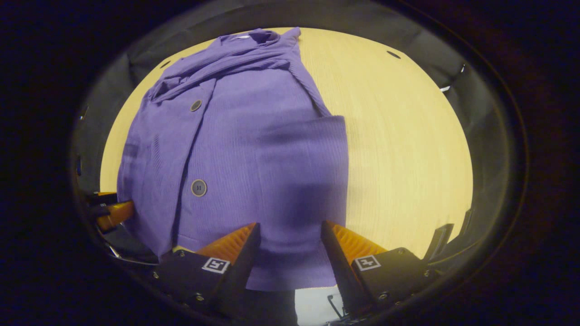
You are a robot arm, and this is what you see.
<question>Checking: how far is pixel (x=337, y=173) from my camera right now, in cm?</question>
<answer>Approximately 13.6 centimeters.</answer>
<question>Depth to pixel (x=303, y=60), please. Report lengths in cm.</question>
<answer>Estimated at 19.6 centimeters.</answer>
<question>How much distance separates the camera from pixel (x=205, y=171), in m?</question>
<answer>0.138 meters.</answer>
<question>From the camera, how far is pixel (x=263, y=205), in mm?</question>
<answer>Roughly 133 millimeters from the viewpoint.</answer>
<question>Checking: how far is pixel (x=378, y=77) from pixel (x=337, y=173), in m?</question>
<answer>Best guess: 0.238 meters.</answer>
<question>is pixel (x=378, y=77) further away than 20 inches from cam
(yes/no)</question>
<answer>no</answer>
